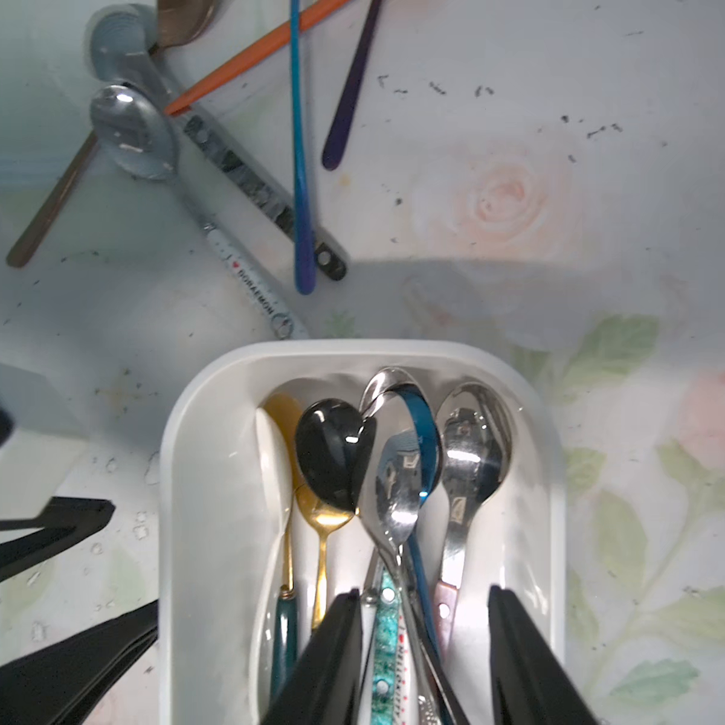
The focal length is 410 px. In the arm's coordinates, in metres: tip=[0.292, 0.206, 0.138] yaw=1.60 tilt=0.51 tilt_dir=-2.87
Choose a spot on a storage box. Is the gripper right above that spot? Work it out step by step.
Storage box: pixel (180, 476)
Going straight down, the gripper lands at: (435, 498)
Offset right in the image ~ -0.101 m
Offset up in the image ~ 0.011 m
Image right, in the arm's axes = (cos(yaw), sin(yaw)) = (cos(1.60), sin(1.60)) = (-0.029, 1.000)
Image up, in the arm's axes = (-sin(yaw), cos(yaw)) = (-1.000, -0.029)
Move = offset right * image right + offset up * image up = -0.101 * (-0.029, 1.000) + 0.011 * (-1.000, -0.029) = (-0.008, -0.101) m
New position = tip + move = (0.292, 0.206) + (-0.008, -0.101) = (0.284, 0.105) m
Length of the move = sqrt((-0.008)**2 + (-0.101)**2) = 0.101 m
Lined up (within 0.02 m)? 0.101 >= 0.02, so no
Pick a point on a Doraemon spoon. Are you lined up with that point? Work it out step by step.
Doraemon spoon: pixel (220, 246)
Going straight down, the gripper lands at: (435, 498)
Offset right in the image ~ -0.129 m
Offset up in the image ~ 0.120 m
Image right, in the arm's axes = (cos(yaw), sin(yaw)) = (cos(1.60), sin(1.60)) = (-0.029, 1.000)
Image up, in the arm's axes = (-sin(yaw), cos(yaw)) = (-1.000, -0.029)
Move = offset right * image right + offset up * image up = -0.129 * (-0.029, 1.000) + 0.120 * (-1.000, -0.029) = (-0.116, -0.132) m
New position = tip + move = (0.292, 0.206) + (-0.116, -0.132) = (0.176, 0.074) m
Length of the move = sqrt((-0.116)**2 + (-0.132)**2) = 0.176 m
Lined up (within 0.02 m)? 0.176 >= 0.02, so no
